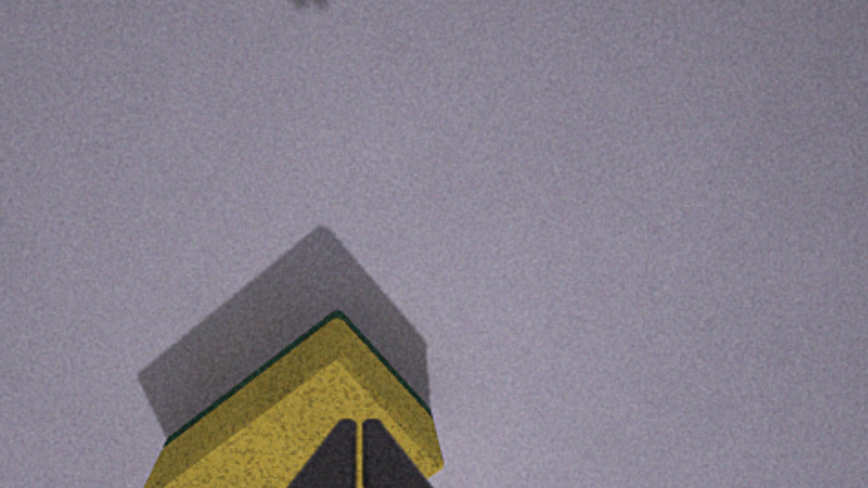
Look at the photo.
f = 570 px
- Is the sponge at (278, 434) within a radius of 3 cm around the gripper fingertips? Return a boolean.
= False
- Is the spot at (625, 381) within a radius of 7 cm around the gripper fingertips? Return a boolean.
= False
